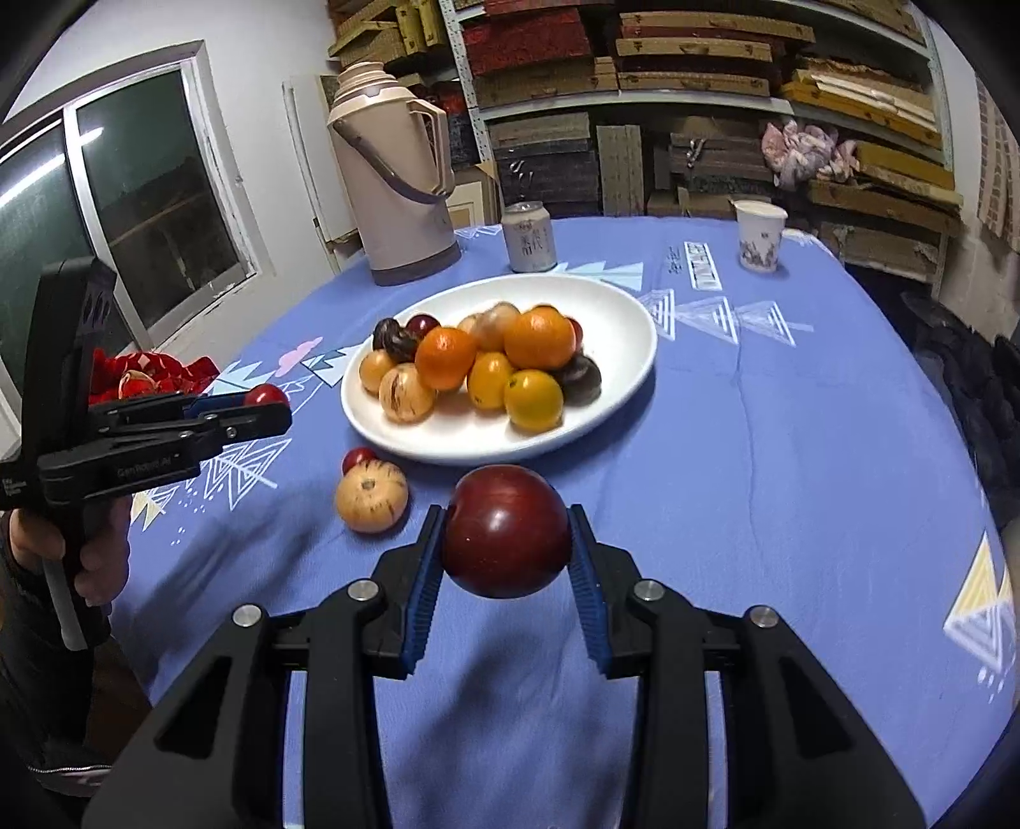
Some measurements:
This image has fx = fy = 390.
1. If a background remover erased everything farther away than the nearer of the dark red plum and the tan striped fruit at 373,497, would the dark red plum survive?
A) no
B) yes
B
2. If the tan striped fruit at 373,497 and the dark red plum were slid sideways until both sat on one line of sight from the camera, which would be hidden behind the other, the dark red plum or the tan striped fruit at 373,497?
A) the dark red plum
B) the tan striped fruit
B
